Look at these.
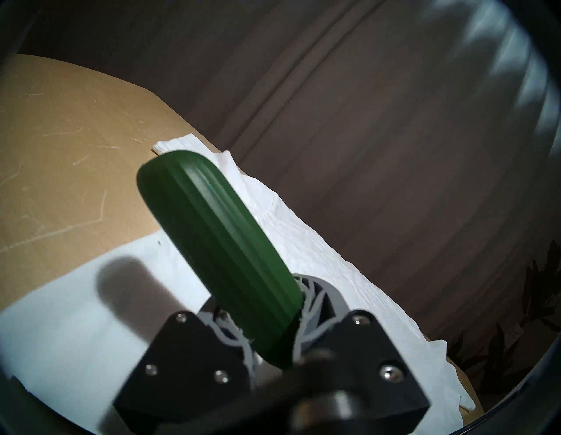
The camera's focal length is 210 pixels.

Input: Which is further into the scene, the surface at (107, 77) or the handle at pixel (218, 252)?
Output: The surface at (107, 77)
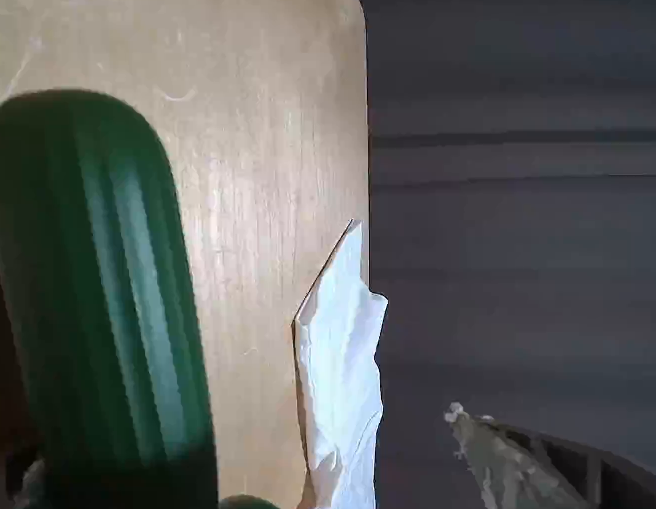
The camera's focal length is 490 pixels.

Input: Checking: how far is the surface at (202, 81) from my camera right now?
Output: 6 inches
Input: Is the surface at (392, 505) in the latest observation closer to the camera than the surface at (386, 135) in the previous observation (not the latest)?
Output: Nope
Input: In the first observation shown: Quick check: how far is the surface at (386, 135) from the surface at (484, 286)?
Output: 39 inches
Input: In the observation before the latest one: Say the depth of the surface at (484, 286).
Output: 38 inches
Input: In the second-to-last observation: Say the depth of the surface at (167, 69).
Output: 36 inches
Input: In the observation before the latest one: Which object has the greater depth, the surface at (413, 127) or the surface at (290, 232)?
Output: The surface at (413, 127)
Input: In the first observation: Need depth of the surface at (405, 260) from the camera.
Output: 40 inches
